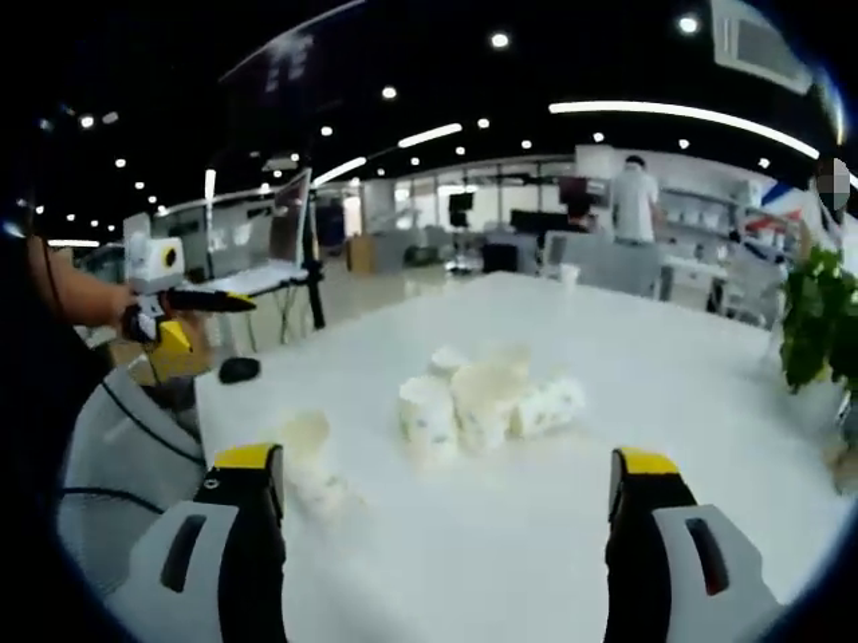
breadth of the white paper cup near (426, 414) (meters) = 0.05
